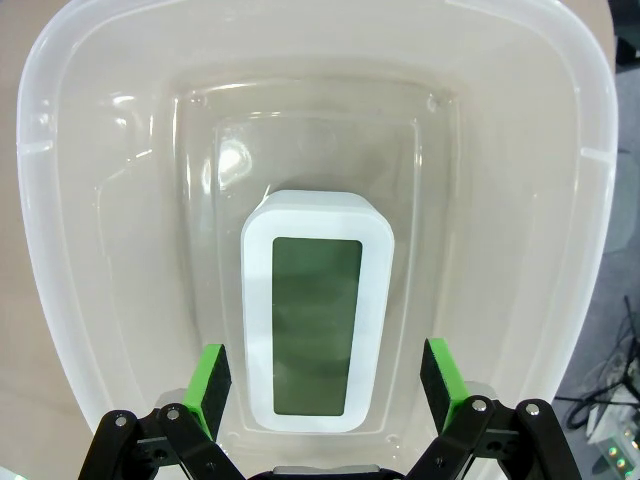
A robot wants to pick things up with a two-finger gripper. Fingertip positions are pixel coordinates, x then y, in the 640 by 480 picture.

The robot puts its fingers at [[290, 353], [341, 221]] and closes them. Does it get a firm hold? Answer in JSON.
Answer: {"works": false, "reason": "too_narrow"}

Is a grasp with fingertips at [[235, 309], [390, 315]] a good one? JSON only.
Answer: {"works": true}

